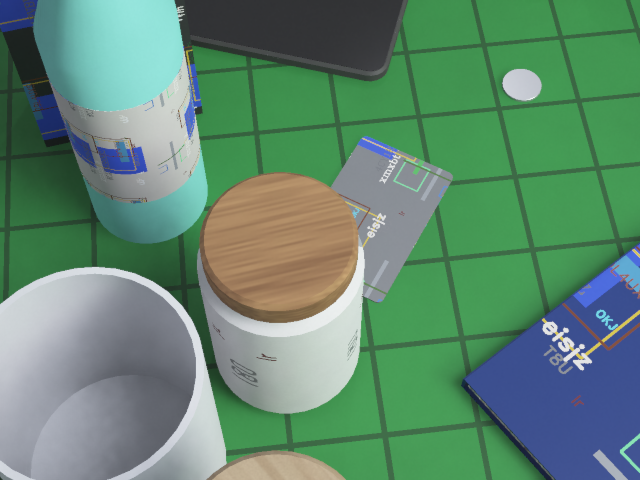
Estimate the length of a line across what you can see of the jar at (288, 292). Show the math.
True size ≈ 6.6 cm
Edges: (201, 292), (362, 292)
Apparent size = 362 − 201 = 161 px
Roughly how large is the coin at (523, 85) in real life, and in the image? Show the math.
True size ≈ 2.1 cm
Edges: (502, 85), (541, 85)
Apparent size = 541 − 502 = 39 px
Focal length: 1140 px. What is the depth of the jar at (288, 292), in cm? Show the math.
Depth = focal length × true size / apparent size = 1140 × 6.6 / 161 = 46.7 cm
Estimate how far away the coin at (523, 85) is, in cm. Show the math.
Depth = focal length × true size / apparent size = 1140 × 2.1 / 39 = 61.4 cm
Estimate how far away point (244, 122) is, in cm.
62.0
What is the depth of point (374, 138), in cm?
61.4
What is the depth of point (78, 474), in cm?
52.0
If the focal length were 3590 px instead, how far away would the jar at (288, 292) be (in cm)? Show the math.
Depth = focal length × true size / apparent size = 3590 × 6.6 / 161 = 147.2 cm
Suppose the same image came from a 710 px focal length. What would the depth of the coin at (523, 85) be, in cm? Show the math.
Depth = focal length × true size / apparent size = 710 × 2.1 / 39 = 38.2 cm
